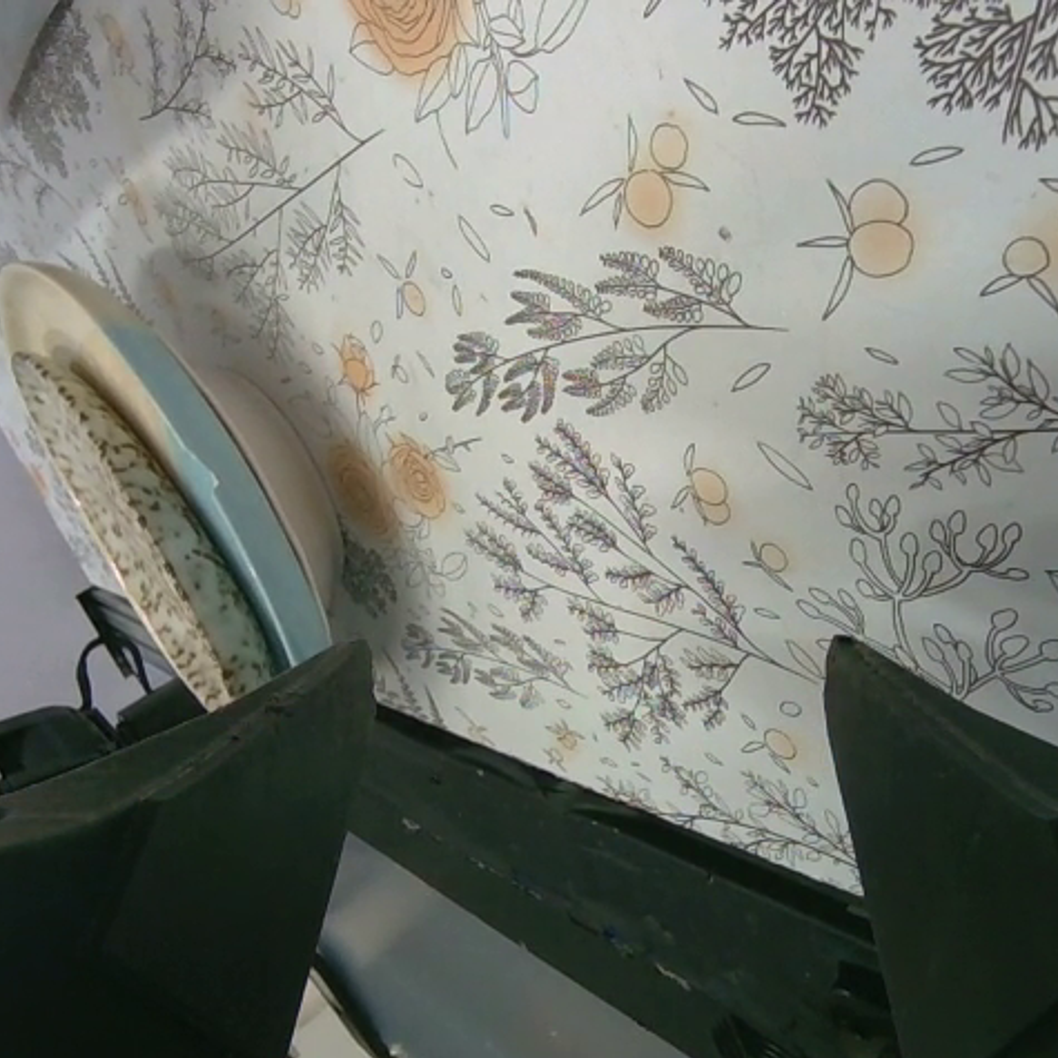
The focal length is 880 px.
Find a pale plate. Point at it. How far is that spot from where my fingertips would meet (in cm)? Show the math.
Where the fingertips would meet: at (598, 657), depth ≈ 14.9 cm
Pale plate: at (188, 424), depth ≈ 25.1 cm
Ahead = object depth - fingertip depth = 25.1 - 14.9 = 10.2 cm
Right of the fingertips ≈ -11.9 cm
Down from the fingertips ≈ -5.4 cm
Total distance = sqrt(ahead^2 + right^2 + down^2) = sqrt(10.2^2 + (-11.9)^2 + (-5.4)^2) = 16.6 cm
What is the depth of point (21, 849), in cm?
6.1
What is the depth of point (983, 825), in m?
0.09
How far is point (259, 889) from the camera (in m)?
0.10
